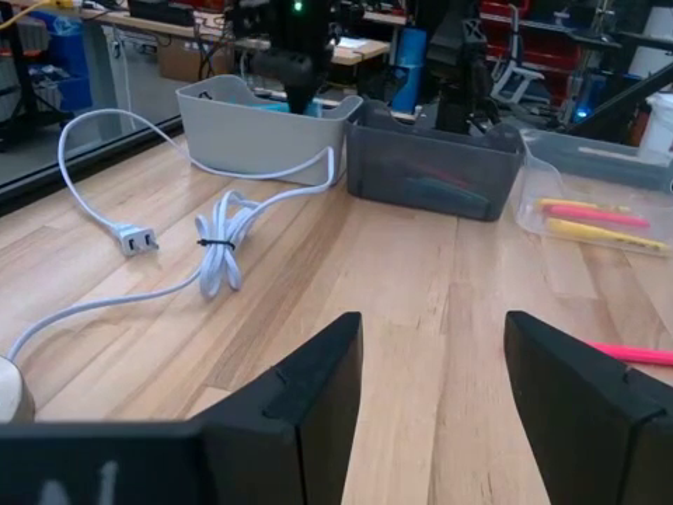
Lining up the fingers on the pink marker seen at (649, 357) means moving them 17.7 cm to the right and 12.9 cm down.
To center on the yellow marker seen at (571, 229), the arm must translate right.
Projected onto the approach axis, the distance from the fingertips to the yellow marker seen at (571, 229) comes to 38.8 cm.
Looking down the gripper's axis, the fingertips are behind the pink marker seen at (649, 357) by 19.3 cm.
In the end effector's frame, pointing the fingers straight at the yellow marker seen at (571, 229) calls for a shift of 18.3 cm to the right and 8.8 cm down.
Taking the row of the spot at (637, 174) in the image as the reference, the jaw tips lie below it.
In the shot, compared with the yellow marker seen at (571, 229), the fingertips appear lower.
